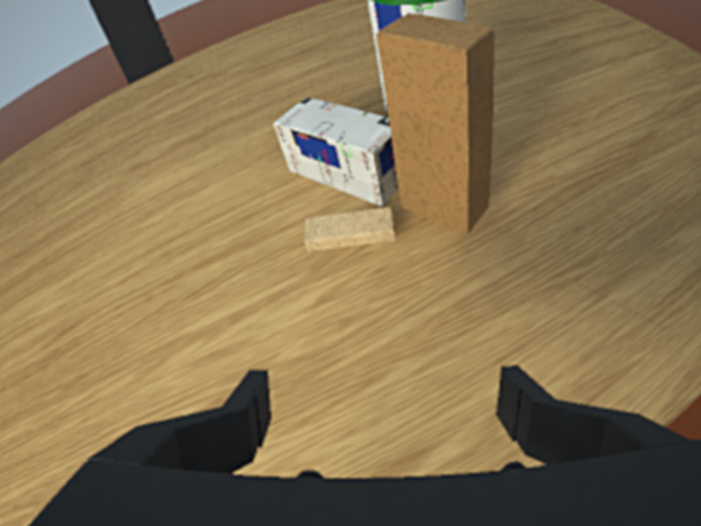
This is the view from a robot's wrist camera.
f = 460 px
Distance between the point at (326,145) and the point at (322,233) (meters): 0.053
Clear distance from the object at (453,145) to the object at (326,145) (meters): 0.011
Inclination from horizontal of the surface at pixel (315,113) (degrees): 0
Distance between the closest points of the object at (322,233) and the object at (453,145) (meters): 0.008
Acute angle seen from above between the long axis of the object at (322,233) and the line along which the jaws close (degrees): 1
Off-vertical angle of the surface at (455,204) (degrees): 0
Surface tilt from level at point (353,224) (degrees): 0
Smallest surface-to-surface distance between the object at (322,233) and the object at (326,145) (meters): 0.009
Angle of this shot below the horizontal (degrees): 50
